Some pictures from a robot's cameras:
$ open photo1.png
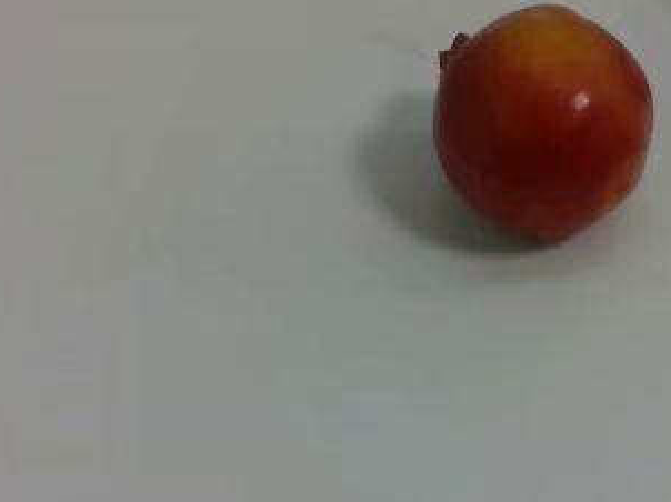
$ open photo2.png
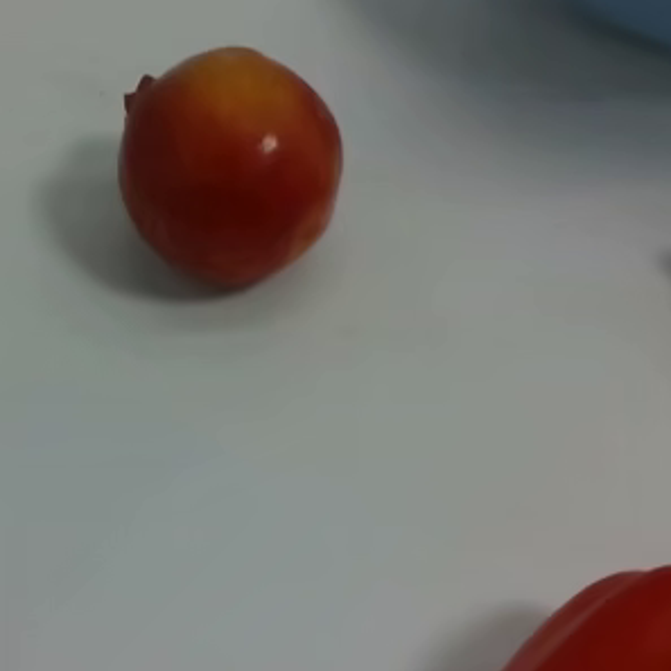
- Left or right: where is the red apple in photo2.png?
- left
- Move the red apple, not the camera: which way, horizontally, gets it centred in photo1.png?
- left
